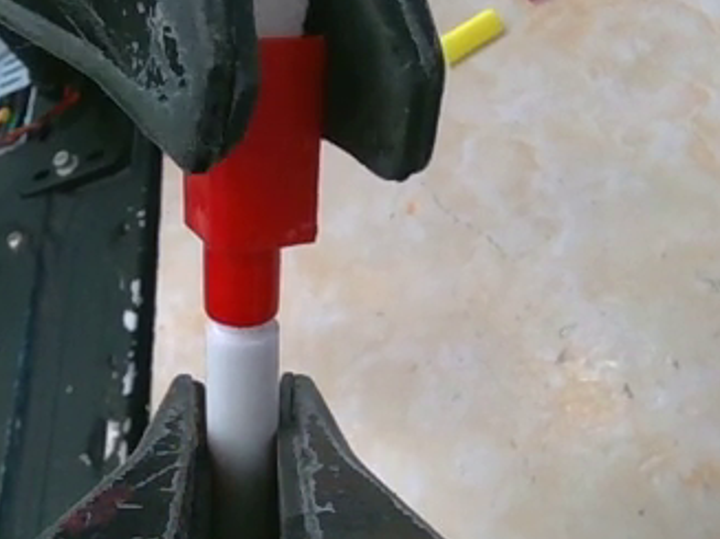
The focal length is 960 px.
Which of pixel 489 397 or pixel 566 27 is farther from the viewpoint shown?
pixel 566 27

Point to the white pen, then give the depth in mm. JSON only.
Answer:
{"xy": [238, 357], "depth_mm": 105}

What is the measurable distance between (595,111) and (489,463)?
0.157 metres

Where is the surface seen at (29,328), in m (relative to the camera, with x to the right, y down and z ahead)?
(-0.162, 0.029, 0.454)

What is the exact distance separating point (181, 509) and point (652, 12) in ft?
1.253

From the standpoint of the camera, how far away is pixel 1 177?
531 millimetres

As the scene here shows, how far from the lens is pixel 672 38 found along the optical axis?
0.408m

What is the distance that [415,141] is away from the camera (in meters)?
0.093

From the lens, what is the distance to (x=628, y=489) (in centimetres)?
31.4

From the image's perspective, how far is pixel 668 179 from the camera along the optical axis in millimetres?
371

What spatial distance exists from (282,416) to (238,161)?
40 millimetres

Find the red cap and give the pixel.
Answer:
[258, 155]

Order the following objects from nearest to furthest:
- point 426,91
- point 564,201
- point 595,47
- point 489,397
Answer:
point 426,91 → point 489,397 → point 564,201 → point 595,47

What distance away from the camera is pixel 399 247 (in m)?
0.402

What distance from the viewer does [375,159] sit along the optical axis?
9.6cm

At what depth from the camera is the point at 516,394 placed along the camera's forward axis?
13.66 inches

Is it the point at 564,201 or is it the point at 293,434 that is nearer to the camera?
the point at 293,434

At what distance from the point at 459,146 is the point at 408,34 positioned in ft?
1.092

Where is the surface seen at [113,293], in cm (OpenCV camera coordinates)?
(-11.9, 1.2, 45.1)
